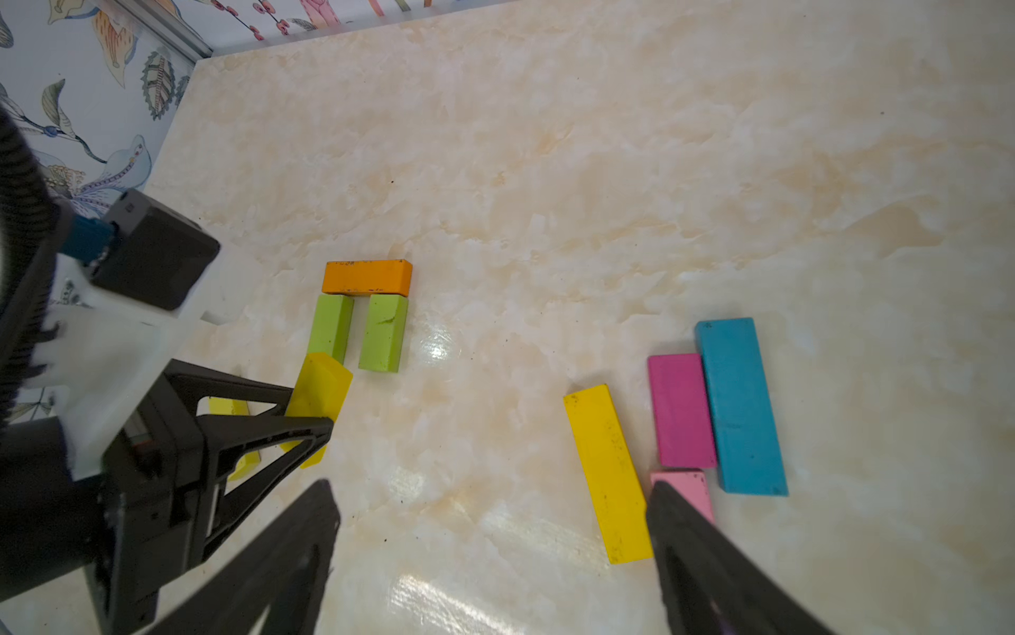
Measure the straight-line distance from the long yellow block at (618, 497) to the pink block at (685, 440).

2.0 inches

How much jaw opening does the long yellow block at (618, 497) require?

1.1 inches

